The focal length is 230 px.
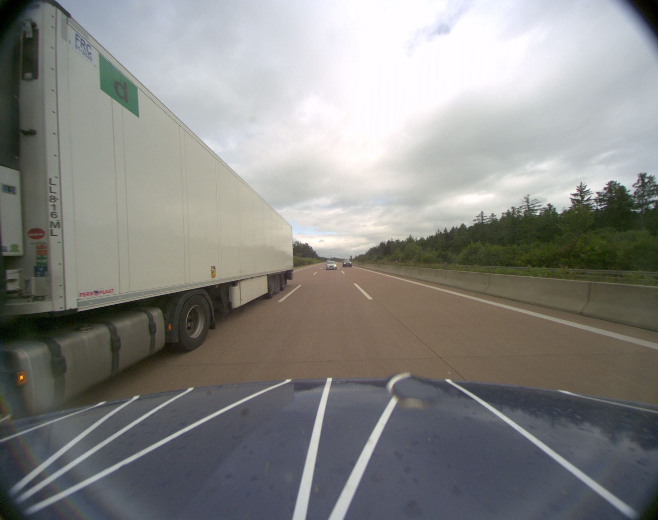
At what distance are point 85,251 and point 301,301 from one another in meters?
7.69

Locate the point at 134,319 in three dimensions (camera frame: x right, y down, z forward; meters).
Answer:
(-2.81, 0.81, 3.31)

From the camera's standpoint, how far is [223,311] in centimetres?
589

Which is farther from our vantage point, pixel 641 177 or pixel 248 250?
pixel 641 177

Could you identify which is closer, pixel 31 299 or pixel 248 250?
pixel 31 299

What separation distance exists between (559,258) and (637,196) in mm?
49873

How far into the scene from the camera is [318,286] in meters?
14.6

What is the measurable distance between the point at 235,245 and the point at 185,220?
2.14m

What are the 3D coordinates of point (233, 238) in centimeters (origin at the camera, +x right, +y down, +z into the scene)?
(-249, -63, 596)

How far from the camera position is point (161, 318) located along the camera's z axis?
11.8ft

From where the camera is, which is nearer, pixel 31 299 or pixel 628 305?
pixel 31 299

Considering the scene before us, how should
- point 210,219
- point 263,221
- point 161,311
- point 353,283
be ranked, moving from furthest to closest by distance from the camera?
point 353,283
point 263,221
point 210,219
point 161,311

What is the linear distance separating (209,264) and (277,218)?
6674 millimetres

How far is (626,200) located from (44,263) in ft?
346

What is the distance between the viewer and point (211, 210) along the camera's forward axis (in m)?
4.86

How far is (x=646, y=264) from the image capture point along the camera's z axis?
101 feet

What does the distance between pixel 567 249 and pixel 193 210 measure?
5578 cm

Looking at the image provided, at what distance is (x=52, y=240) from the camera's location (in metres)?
2.24

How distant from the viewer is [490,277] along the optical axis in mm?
9119

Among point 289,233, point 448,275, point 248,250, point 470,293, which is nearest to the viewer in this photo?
point 248,250

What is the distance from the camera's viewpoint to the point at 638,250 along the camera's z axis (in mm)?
30671

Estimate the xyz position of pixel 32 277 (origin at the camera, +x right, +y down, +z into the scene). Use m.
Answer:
(-2.57, 0.13, 2.00)

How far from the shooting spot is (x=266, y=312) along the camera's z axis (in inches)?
305
